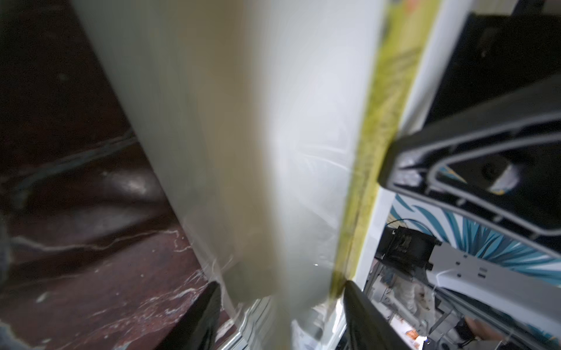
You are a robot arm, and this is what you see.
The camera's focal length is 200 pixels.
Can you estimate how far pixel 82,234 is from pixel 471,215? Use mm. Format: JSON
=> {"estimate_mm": 139}
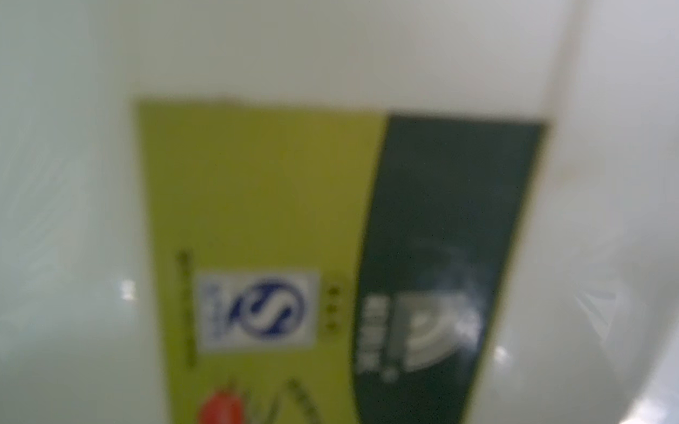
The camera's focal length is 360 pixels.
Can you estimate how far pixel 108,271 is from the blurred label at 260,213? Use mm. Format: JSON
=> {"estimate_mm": 15}
